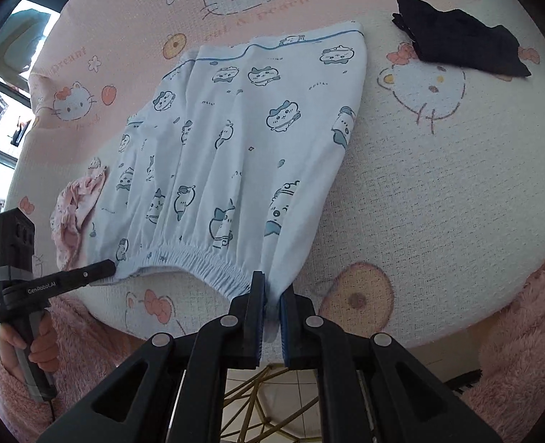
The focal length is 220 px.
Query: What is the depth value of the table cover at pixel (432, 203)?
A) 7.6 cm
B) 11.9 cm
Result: B
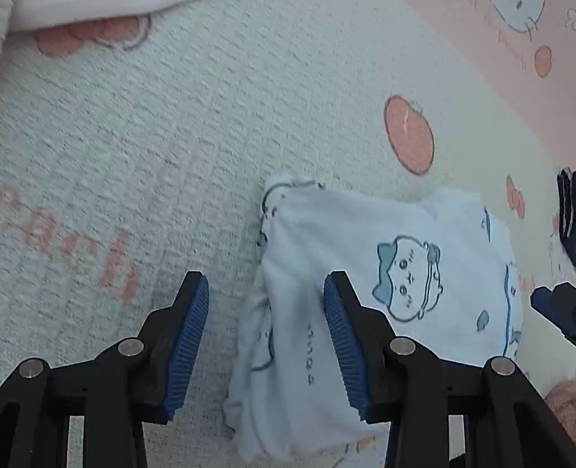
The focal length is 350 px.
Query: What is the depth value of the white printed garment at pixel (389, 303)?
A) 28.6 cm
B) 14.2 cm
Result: B
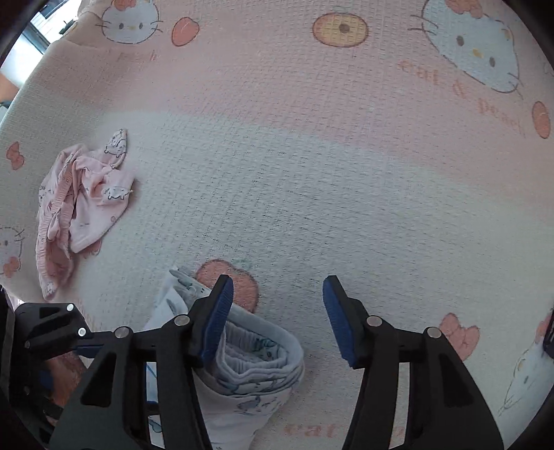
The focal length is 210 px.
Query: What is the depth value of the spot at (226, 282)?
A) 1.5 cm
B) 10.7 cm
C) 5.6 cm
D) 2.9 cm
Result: B
